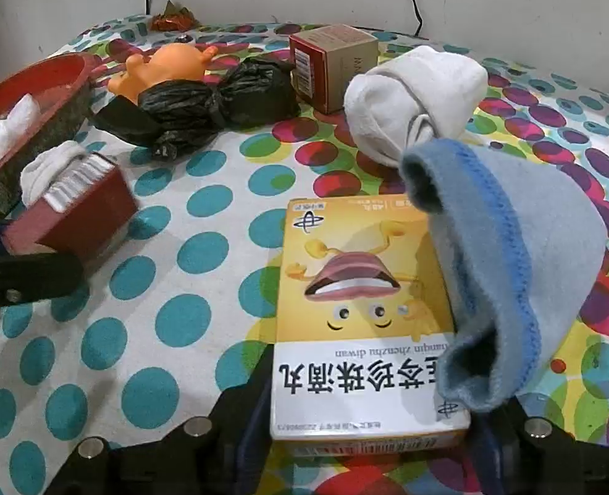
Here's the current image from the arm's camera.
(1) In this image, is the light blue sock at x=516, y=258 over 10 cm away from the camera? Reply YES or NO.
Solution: NO
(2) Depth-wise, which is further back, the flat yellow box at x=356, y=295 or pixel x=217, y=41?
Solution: Pixel x=217, y=41, I'd say.
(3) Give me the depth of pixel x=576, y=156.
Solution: About 18.7 cm from the camera.
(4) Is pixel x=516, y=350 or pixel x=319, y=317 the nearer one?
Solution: Pixel x=516, y=350 is closest.
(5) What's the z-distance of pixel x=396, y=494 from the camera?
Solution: Close to 9.5 cm.
